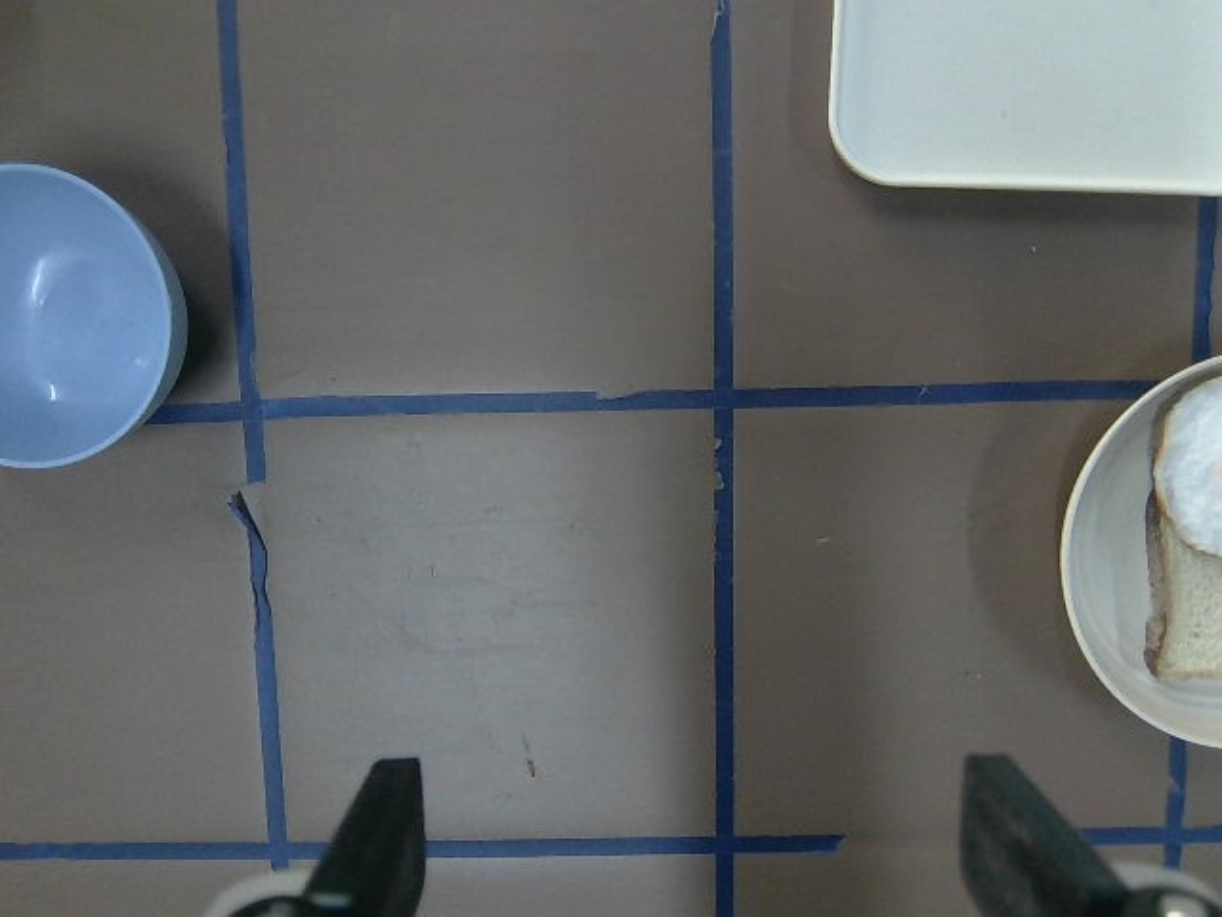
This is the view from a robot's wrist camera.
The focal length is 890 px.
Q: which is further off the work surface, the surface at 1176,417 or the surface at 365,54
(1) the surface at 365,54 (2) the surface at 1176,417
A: (2) the surface at 1176,417
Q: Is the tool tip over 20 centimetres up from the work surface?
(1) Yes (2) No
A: (1) Yes
